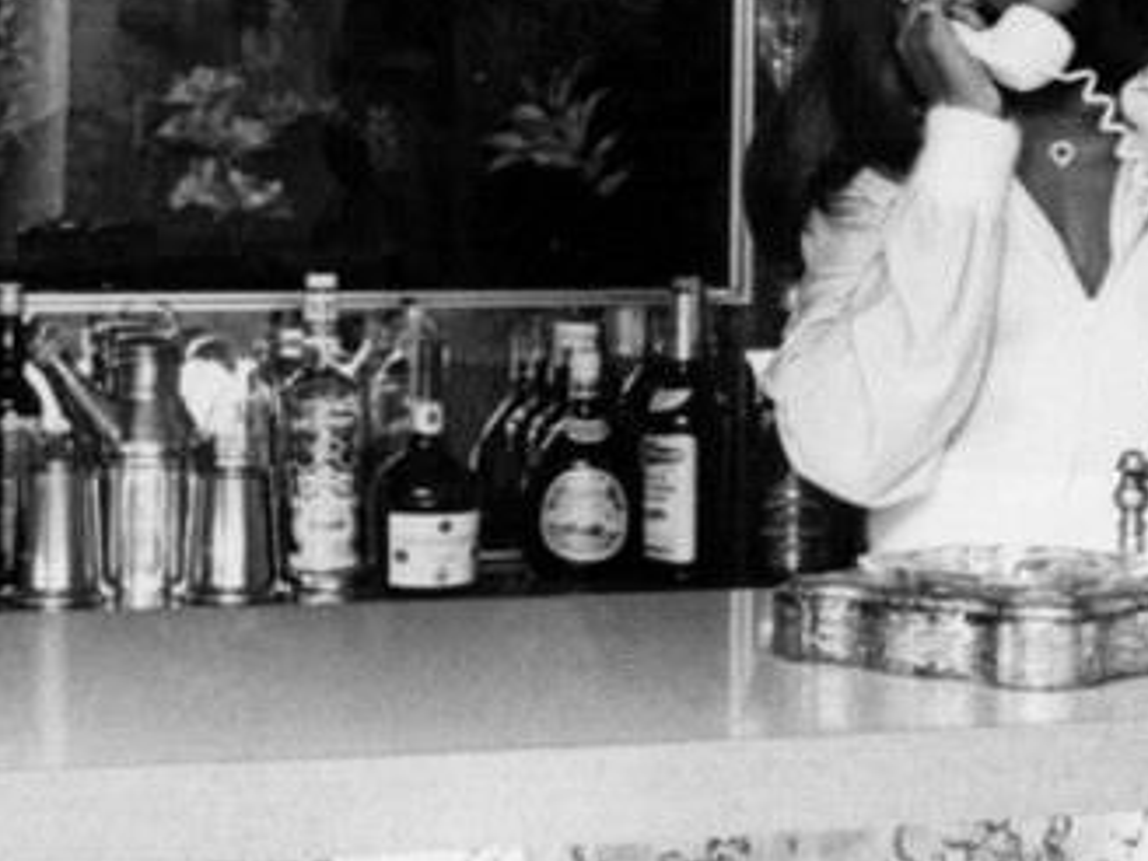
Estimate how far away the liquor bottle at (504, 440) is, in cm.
407.0
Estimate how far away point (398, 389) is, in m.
4.012
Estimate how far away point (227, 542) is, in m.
3.707
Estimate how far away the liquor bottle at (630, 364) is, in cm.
409.4
